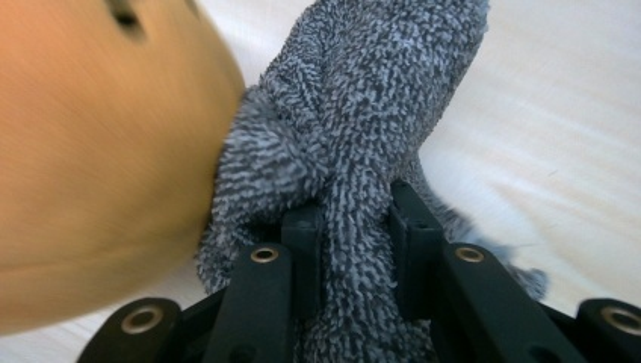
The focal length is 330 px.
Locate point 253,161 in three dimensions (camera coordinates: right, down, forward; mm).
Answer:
(-16, -5, 81)

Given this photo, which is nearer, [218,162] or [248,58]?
[218,162]

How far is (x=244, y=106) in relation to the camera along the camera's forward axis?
92 millimetres

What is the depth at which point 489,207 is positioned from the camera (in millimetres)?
142

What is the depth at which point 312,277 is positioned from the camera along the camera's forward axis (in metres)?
0.07

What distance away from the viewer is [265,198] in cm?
8.1

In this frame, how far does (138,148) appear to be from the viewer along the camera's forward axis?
83mm

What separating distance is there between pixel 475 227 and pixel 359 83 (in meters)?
0.09

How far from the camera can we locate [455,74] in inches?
3.48

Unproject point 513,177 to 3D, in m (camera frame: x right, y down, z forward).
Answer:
(0.087, -0.002, 0.147)

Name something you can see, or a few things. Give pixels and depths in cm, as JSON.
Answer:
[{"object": "grey knitted sock", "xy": [363, 152], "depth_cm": 8.3}]

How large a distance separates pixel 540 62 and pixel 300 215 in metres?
0.16

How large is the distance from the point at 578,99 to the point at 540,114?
0.94 inches

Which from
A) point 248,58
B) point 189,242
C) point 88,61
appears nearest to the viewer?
point 88,61

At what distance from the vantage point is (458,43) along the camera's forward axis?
0.09 metres

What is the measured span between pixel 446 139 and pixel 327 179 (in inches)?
3.50

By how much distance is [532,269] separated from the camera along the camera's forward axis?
13.2cm

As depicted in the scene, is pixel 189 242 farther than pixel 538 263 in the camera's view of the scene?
No
